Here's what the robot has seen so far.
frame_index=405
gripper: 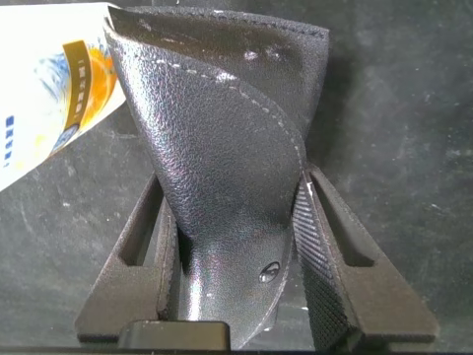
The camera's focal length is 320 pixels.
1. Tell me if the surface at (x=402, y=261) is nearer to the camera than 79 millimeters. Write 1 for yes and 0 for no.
0
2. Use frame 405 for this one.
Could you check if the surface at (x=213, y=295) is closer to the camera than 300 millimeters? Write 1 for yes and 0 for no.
1
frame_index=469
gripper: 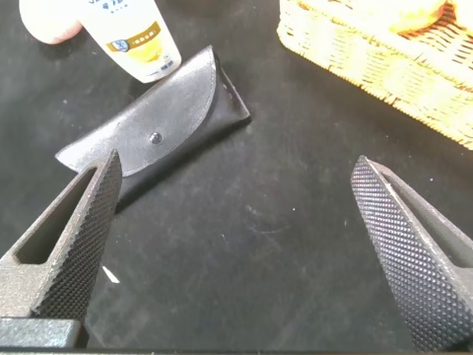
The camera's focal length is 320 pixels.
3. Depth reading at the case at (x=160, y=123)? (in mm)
The depth is 266 millimeters.
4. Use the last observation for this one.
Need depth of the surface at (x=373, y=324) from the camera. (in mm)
It's 234 millimeters away.
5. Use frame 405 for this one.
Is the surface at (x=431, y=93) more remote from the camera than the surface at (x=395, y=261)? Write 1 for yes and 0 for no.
0
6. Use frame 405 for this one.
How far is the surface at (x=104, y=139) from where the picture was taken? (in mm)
182 millimeters from the camera.
